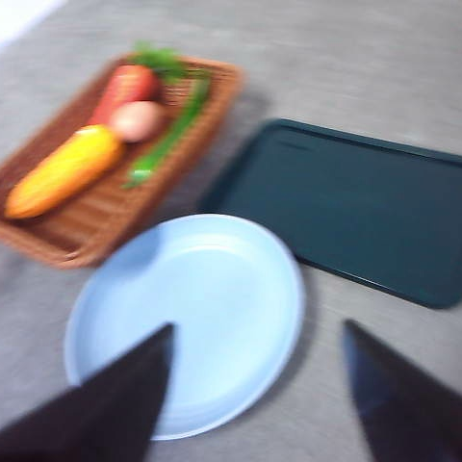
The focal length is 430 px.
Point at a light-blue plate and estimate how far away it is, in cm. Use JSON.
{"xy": [217, 276], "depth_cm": 39.7}
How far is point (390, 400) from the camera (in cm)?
8.6
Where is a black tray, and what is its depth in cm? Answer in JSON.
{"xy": [392, 217], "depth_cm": 39.1}
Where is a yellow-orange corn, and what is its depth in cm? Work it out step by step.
Location: (92, 149)
Edge pixels: (11, 218), (112, 133)
Span in pixels = √((112 - 11)² + (218 - 133)²) = 132 px
Real span ≈ 13.9 cm
Depth = focal length · real span / span in pixels = 430 · 13.9 / 132 = 45.3 cm
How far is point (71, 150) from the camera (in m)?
0.469
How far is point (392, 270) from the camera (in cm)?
36.1
